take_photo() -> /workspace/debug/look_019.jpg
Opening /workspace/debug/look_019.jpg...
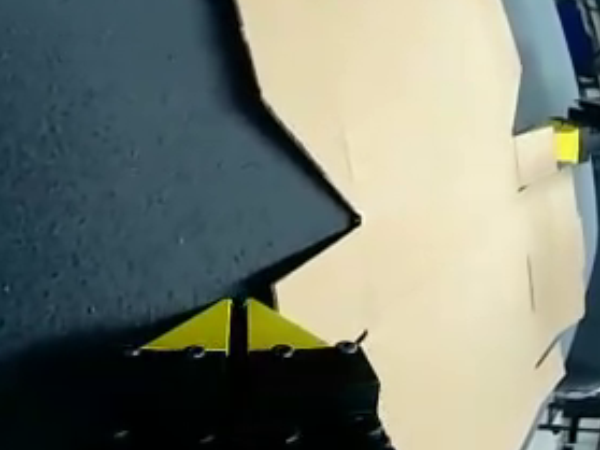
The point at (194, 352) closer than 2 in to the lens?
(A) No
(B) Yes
(A)
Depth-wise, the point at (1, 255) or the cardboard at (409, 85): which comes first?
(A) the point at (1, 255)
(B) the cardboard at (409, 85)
(A)
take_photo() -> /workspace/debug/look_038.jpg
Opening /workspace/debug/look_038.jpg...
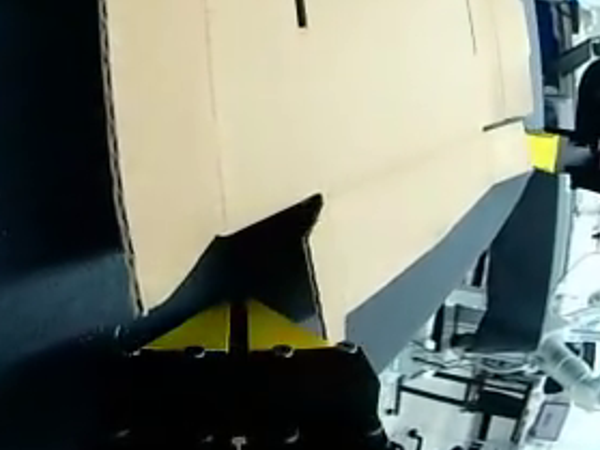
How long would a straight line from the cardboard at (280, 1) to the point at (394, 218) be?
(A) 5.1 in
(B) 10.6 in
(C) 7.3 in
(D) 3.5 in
(D)
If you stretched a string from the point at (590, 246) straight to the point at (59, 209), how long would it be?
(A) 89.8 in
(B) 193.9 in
(B)
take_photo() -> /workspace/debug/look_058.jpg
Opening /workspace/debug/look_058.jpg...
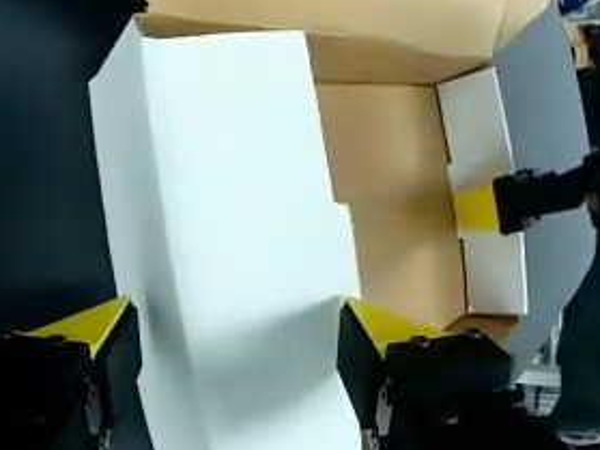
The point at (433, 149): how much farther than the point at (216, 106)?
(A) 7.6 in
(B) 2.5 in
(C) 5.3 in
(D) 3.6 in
(C)
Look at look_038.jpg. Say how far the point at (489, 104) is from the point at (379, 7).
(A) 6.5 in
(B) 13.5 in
(A)
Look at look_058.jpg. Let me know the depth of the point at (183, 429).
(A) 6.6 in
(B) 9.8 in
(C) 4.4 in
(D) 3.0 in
(C)
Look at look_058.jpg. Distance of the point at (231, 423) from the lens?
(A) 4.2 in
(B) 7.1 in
(A)
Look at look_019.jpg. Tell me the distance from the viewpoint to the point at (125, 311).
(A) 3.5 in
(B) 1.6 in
(A)
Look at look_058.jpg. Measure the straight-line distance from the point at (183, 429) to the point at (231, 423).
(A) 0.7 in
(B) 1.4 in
(A)
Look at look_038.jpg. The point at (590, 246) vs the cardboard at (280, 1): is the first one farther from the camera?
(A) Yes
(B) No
(A)
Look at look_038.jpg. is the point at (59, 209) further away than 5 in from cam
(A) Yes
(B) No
(B)
